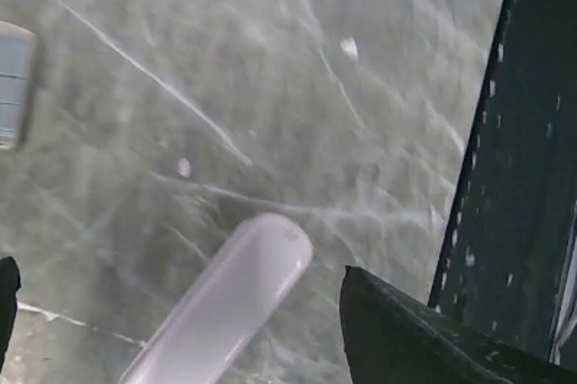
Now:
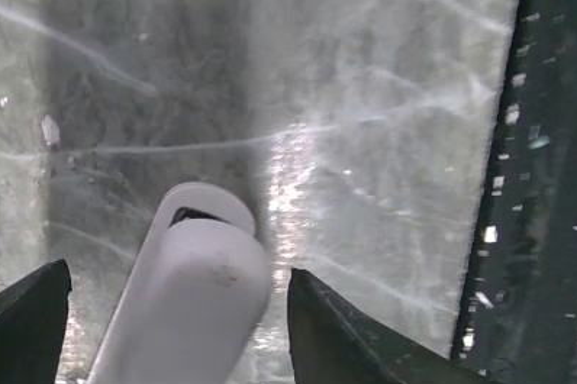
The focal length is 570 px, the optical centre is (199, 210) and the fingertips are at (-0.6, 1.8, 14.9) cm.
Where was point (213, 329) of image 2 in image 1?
[275, 270]
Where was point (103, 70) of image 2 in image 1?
[226, 144]
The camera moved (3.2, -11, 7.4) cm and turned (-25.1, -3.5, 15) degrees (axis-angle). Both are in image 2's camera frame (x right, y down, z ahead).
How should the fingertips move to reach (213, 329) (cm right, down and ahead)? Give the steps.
In image 1: (275, 270)
Lens distortion: small
Without the rotation = (275, 270) rotated by (25.1, 3.5, -15) degrees = (296, -14)
Disparity in y = -14 - 329 = -343 px
Pixels from centre = -14 - 210 = -224 px
Depth = (focal length · move down - pixels from centre · move ahead) / disparity = (570 · (-11) - (-224) · 7.4) / (-343) = (-6270 - (-1657.6)) / (-343) = -4612.4 / (-343) = 13.4 cm
Right of the camera = (x - centre x) · depth / focal length = (213 - 199) · 13.4 / 570 = 0.3 cm
Down from the camera = (y - centre y) · depth / focal length = (329 - 210) · 13.4 / 570 = 2.8 cm
From the fingertips = (right, down, depth) - fingertips = (0.3, 2.8, 13.4) - (-0.6, 1.8, 14.9) = (0.9, 1.0, -1.5) cm
If I closed now, would that point be between the fingertips? yes
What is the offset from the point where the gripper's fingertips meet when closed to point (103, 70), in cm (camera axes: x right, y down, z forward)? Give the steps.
In image 1: (226, 144)
Lens distortion: small
Without the rotation = (226, 144) rotated by (25.1, 3.5, -15) degrees = (211, -151)
Disparity in y = -151 - 70 = -221 px
Pixels from centre = -151 - 210 = -361 px
Depth = (focal length · move down - pixels from centre · move ahead) / disparity = (570 · (-11) - (-361) · 7.4) / (-221) = (-6270 - (-2671.4)) / (-221) = -3598.6 / (-221) = 16.3 cm
Right of the camera = (x - centre x) · depth / focal length = (103 - 199) · 16.3 / 570 = -2.7 cm
Down from the camera = (y - centre y) · depth / focal length = (70 - 210) · 16.3 / 570 = -4.0 cm
From the fingertips = (right, down, depth) - fingertips = (-2.7, -4.0, 16.3) - (-0.6, 1.8, 14.9) = (-2.1, -5.8, 1.4) cm
If I closed now, would that point be between the fingertips? no
